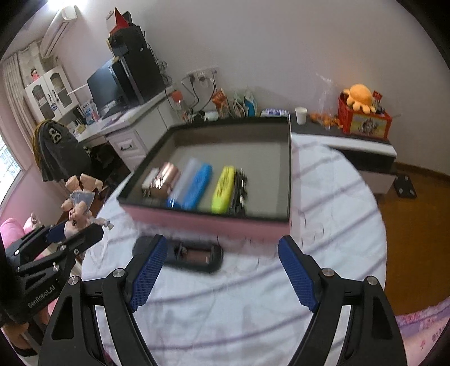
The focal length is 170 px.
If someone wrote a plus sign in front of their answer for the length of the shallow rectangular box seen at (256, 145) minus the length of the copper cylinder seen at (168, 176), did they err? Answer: No.
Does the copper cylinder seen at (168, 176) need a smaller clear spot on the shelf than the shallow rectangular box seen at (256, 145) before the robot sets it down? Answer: Yes.
